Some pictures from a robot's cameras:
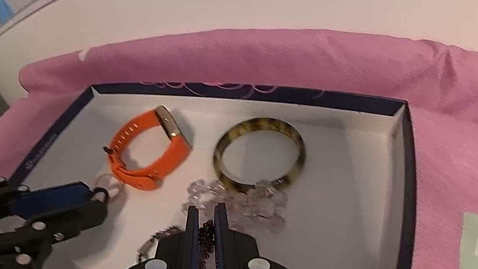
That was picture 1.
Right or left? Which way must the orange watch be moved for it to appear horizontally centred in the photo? right
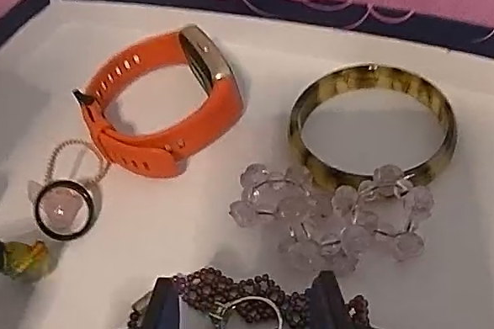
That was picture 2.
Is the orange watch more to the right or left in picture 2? left
